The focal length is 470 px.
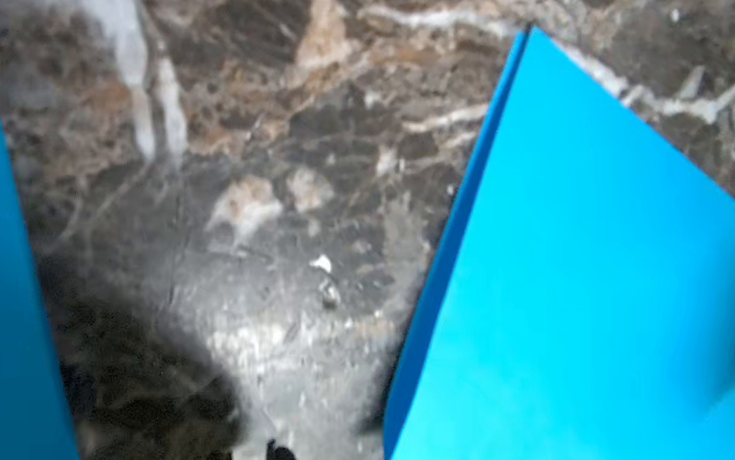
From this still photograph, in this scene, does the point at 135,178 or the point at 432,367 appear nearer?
the point at 135,178

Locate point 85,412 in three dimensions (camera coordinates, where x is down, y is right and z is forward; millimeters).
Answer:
(32, -51, 79)

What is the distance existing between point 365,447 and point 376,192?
6.2 cm

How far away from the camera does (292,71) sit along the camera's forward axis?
0.090 meters

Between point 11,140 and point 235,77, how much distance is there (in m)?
0.040

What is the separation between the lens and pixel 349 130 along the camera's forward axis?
0.334ft

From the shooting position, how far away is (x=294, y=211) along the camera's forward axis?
0.098 m

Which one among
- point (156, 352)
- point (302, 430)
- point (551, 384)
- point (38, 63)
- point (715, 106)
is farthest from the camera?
point (715, 106)

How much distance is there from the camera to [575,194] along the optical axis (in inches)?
6.00

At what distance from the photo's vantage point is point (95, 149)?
7.0 cm

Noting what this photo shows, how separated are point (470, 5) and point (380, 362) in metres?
0.081

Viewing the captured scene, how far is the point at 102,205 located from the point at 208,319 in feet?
0.100

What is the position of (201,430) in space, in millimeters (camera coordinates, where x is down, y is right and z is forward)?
(39, -35, 95)

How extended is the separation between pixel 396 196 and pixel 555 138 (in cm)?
5.2

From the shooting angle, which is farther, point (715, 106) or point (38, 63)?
point (715, 106)

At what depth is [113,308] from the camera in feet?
0.255

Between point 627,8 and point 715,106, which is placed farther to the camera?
point 715,106

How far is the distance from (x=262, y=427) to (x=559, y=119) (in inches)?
4.17

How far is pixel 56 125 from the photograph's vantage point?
65mm

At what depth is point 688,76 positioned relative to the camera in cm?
17.9

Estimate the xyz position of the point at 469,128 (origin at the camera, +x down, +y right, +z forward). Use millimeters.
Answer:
(-23, 23, 124)

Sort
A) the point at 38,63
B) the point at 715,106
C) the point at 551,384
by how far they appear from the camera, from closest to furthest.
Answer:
the point at 38,63
the point at 551,384
the point at 715,106

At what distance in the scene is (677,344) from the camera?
209 mm
